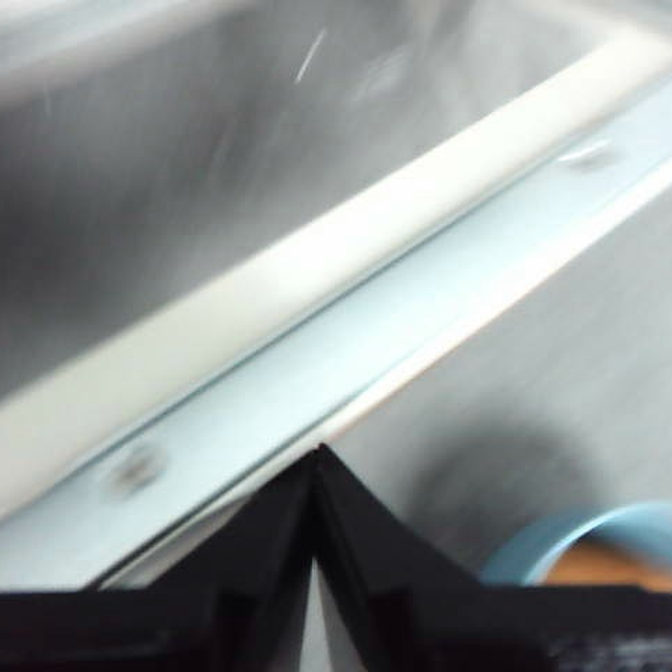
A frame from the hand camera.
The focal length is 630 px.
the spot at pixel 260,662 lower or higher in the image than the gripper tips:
lower
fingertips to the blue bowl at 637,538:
13.0 cm to the right, 9.5 cm down, 10.7 cm forward
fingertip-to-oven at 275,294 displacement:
0.9 cm to the left, 2.9 cm up, 3.5 cm forward
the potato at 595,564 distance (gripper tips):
17.6 cm
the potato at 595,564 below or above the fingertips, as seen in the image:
below
